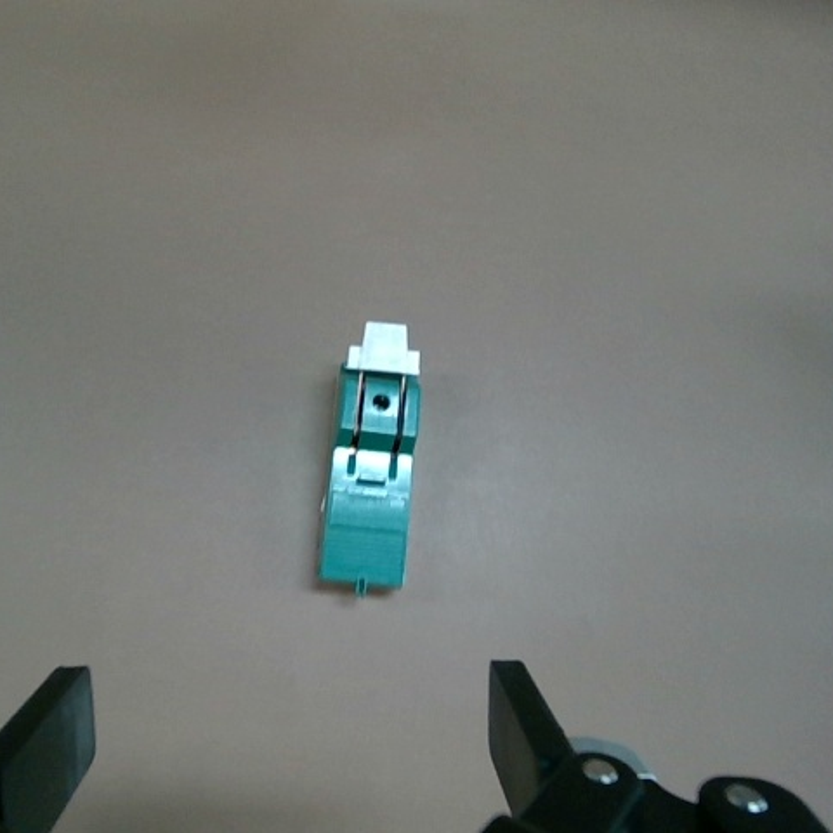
**Could you estimate how far the dark-green load switch is from the fingertips of the gripper? [millimeters]**
181 mm

